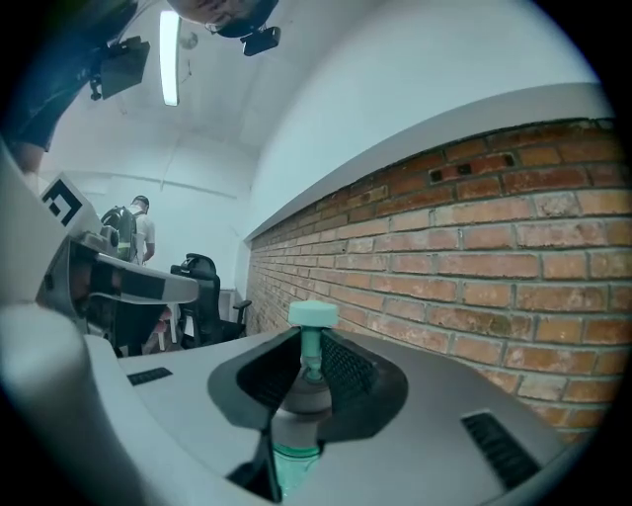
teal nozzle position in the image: 313,315
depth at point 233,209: 220.4 centimeters
